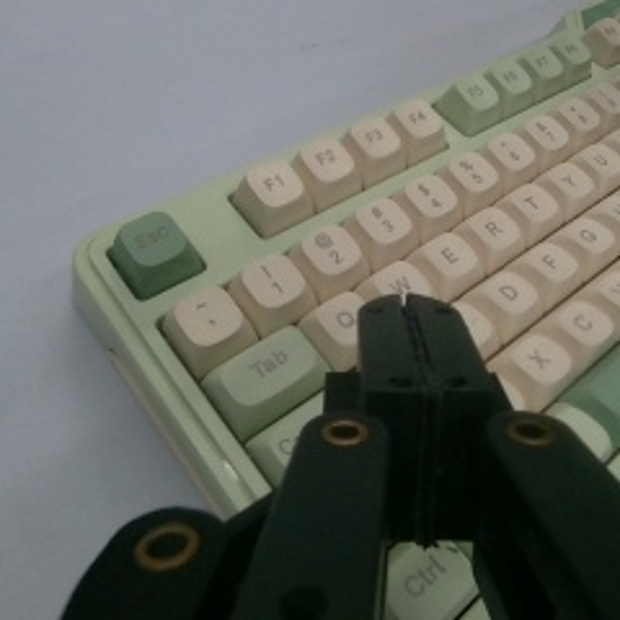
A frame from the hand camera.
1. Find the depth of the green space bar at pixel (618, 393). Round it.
14 cm
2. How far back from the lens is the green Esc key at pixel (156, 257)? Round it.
14 cm
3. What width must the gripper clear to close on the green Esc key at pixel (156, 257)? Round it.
2 cm
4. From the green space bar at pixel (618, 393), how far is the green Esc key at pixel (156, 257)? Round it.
12 cm
